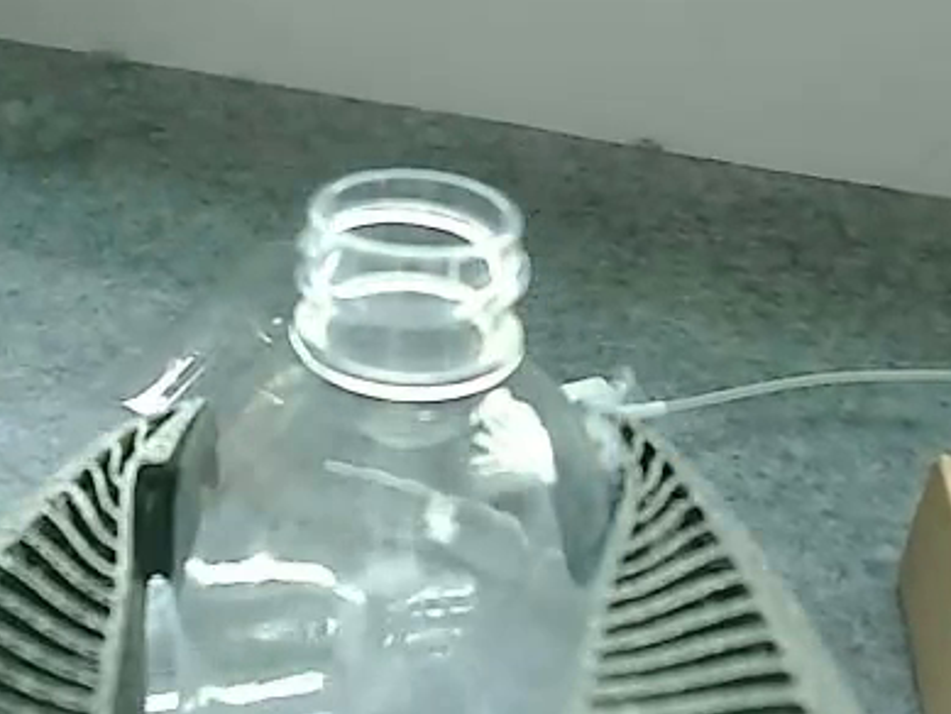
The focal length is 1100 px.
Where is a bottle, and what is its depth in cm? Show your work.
Pixel: (394, 500)
Endpoints: (180, 486), (618, 491)
Size in pixels = sqrt((618 - 180)^2 + (491 - 486)^2) = 438 px
True size: about 4.2 cm
Distance from the camera = focal length * true size / size in pixels = 1100 * 4.2 / 438 = 10.5 cm
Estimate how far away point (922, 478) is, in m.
0.31
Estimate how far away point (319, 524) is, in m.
0.10
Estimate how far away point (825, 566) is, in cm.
28.4
